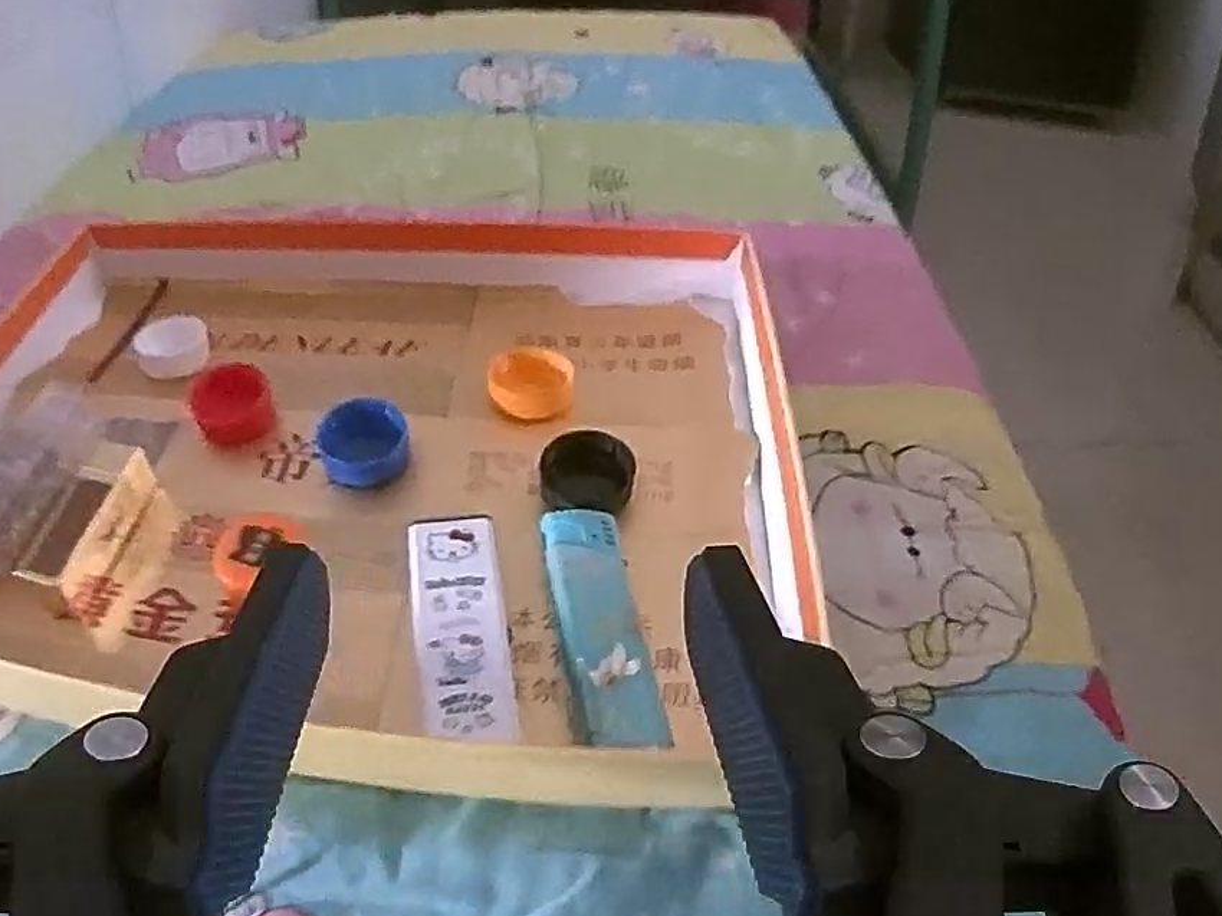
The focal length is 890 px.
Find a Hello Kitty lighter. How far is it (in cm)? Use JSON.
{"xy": [460, 623], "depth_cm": 23.0}
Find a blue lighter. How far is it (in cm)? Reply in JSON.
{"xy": [597, 623], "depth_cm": 23.0}
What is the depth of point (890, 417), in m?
0.309
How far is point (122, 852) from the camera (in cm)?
6.3
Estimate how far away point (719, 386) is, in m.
0.320
